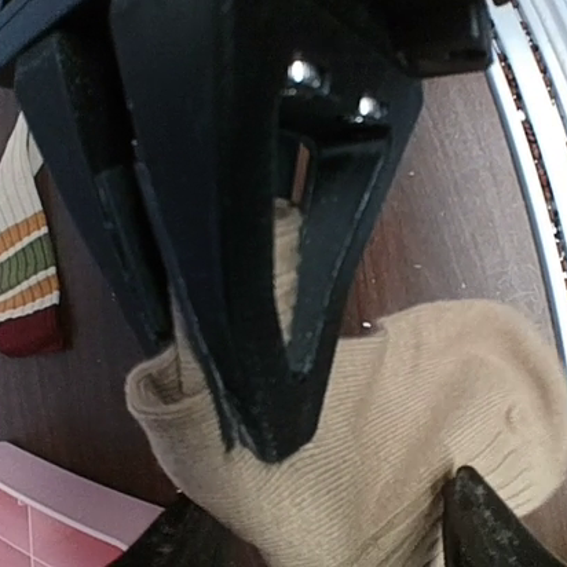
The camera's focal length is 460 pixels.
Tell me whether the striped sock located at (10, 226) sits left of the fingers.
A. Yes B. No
A
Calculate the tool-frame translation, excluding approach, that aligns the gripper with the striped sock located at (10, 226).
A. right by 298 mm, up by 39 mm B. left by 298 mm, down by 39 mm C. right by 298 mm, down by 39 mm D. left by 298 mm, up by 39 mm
B
